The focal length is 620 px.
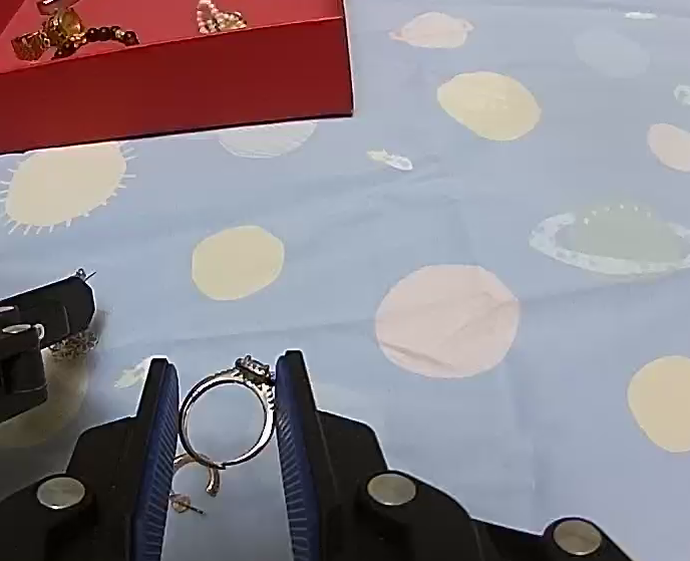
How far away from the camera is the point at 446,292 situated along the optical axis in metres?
0.211

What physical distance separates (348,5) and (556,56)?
12.1cm

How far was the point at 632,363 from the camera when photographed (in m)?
0.189

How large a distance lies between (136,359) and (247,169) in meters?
0.095

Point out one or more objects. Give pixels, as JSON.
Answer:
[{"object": "silver ring", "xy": [226, 413]}]

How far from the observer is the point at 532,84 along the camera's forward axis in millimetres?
273

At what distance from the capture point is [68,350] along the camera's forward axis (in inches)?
8.08

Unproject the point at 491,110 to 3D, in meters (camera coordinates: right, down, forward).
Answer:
(0.068, -0.073, 0.265)

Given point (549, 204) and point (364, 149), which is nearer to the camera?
point (549, 204)

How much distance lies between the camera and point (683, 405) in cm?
17.8

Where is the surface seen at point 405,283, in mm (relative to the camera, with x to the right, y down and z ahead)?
(21, 1, 215)

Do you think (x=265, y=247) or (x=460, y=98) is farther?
(x=460, y=98)

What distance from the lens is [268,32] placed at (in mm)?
231

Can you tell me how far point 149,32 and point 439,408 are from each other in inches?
10.88

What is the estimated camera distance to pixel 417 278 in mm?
216

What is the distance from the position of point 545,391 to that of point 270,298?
0.324 feet

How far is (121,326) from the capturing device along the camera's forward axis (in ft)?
0.694

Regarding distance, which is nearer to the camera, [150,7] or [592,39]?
[592,39]
